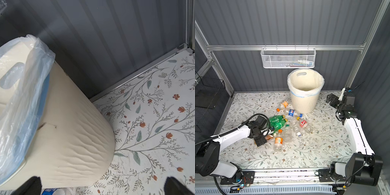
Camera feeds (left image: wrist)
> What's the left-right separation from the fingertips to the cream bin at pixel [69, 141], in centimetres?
The horizontal offset in the image from the tool tip to the cream bin at pixel [69, 141] is 5.5 centimetres left.
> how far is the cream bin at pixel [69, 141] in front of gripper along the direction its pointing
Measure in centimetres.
The along-axis distance from the fingertips to the cream bin at pixel [69, 141] works out to 11.1 centimetres.
